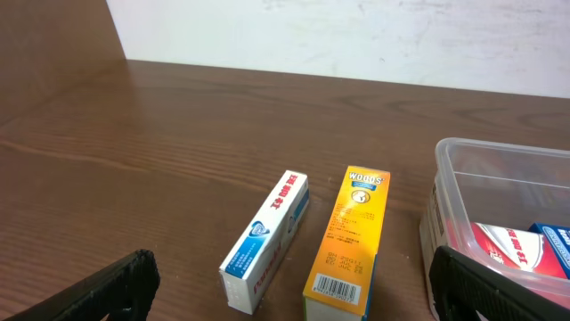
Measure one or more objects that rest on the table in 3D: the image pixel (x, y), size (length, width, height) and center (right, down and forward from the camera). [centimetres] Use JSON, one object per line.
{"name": "white and blue box", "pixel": [247, 272], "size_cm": [12.0, 2.7, 5.3], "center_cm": [-1.0, 6.9, 25.7]}

